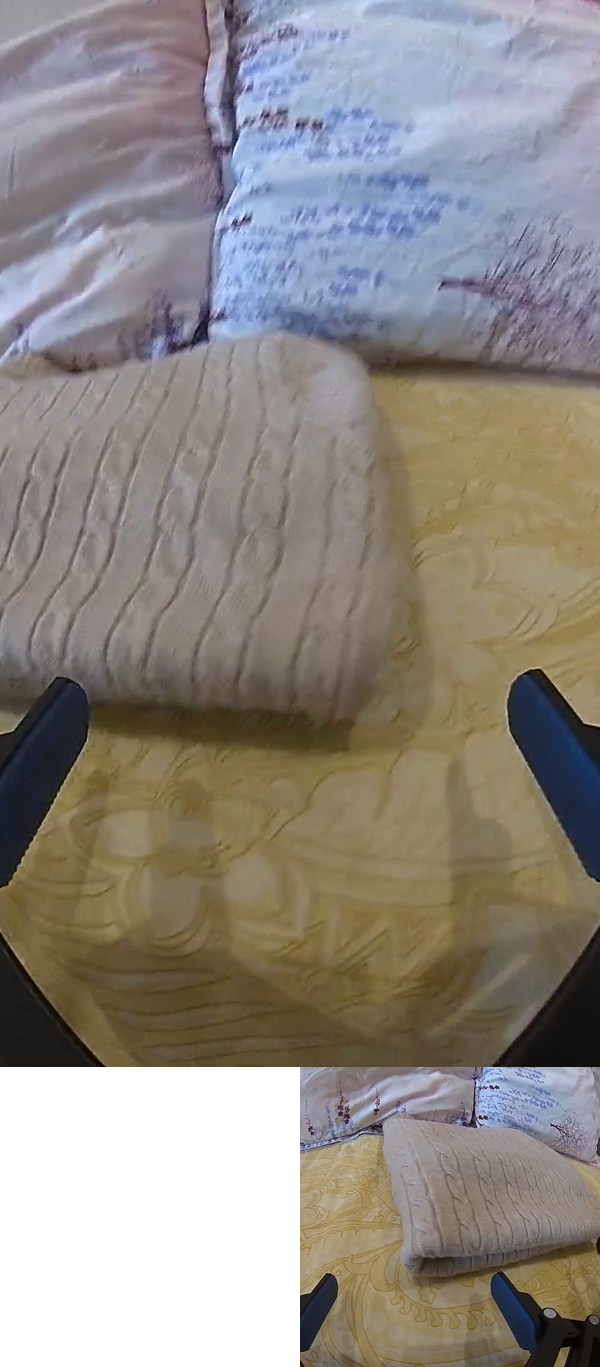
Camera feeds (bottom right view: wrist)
Which is farther away in this picture, the yellow bedspread near (x=310, y=1214) or the spot at pixel (x=474, y=1313)? -> The yellow bedspread near (x=310, y=1214)
How far are the yellow bedspread near (x=310, y=1214) and the spot at pixel (x=353, y=1331) from each other (cm)? Round it. Write numbers in words. -> Thirteen centimetres
dist the spot at pixel (x=543, y=1122) to the spot at pixel (x=474, y=1313) (cm)? Round it. Write numbers in words. -> Thirty-six centimetres
What's the distance to the spot at pixel (x=543, y=1122) from the camera position (cm)? Round it. Write numbers in words. -> Thirty-one centimetres
Could you estimate how far the spot at pixel (x=302, y=1173) is from the camera (cm)? Round it. Write numbers in words. -> Twenty centimetres
How far does the spot at pixel (x=501, y=1364) lie from the point of view of this shot (cm)? Round it. Write numbers in words. -> Nine centimetres
Of the spot at pixel (x=537, y=1261) and the spot at pixel (x=353, y=1331), which has the smaller depth? -> The spot at pixel (x=353, y=1331)
